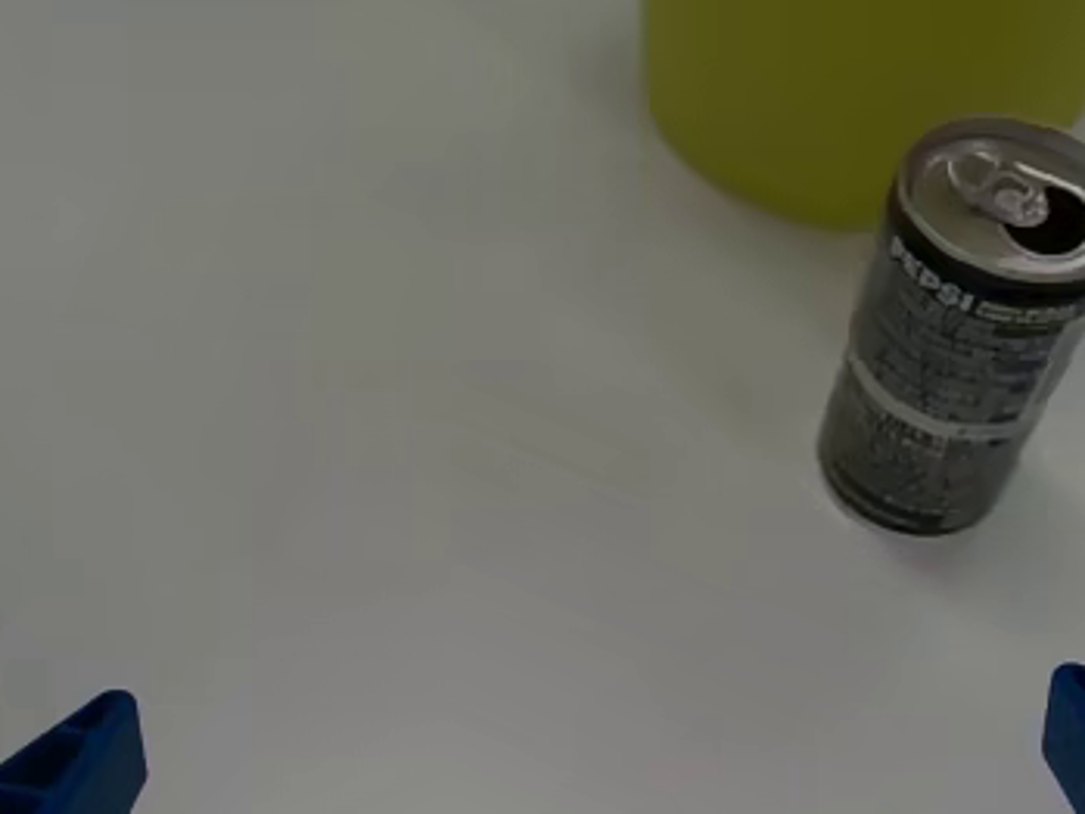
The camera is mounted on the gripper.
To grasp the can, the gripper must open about 1.9 inches.
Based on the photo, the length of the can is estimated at 4.3 inches.
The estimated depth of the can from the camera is 10.1 inches.
